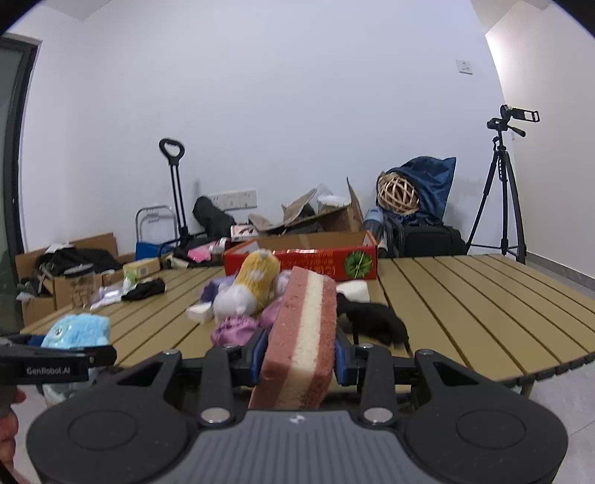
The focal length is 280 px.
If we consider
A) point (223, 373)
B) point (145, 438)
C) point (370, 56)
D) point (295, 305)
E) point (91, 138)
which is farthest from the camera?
point (91, 138)

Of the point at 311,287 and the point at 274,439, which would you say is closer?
the point at 274,439

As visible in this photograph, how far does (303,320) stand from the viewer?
0.427ft

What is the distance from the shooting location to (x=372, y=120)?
1.158 meters

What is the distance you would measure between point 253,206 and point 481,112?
1.333 meters

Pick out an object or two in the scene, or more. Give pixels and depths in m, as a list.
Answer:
- pink-and-cream sponge (301, 335): 0.120 m

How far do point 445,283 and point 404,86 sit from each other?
114.1cm

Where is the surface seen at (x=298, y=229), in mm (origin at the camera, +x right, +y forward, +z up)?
(-2, 921, 134)

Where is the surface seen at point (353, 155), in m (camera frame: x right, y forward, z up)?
(0.260, 1.216, 0.538)

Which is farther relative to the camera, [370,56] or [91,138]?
[91,138]

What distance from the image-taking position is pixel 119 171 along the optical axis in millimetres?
1378

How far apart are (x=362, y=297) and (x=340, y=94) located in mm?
1160

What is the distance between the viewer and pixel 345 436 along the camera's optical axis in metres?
0.049

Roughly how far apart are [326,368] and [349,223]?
839 millimetres

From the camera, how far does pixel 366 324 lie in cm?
31.6

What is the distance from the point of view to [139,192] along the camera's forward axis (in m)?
1.400

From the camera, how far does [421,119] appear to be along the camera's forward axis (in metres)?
1.119

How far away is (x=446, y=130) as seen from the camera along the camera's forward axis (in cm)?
111.1
